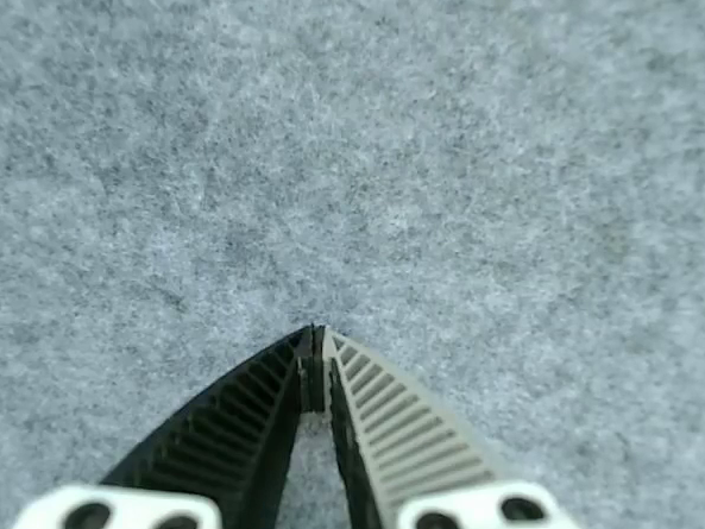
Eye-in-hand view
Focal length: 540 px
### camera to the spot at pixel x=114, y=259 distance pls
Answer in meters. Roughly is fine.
0.12 meters

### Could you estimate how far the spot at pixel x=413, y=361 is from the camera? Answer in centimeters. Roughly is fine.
12 centimeters

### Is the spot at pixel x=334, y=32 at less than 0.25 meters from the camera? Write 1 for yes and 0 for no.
1

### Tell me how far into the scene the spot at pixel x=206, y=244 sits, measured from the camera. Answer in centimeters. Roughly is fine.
12 centimeters

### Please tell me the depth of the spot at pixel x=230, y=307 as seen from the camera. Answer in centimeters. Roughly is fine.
12 centimeters

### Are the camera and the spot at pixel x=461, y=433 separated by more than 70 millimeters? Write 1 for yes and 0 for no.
1

